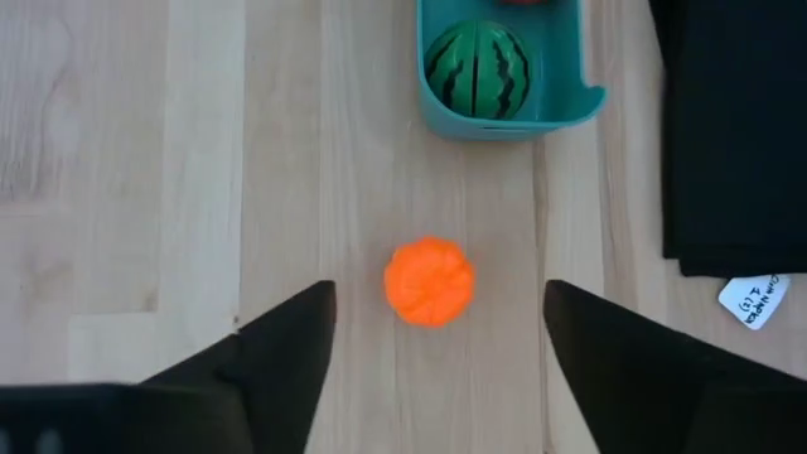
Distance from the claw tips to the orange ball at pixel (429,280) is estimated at 112 mm.
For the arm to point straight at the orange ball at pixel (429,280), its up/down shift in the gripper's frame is 46 mm down.
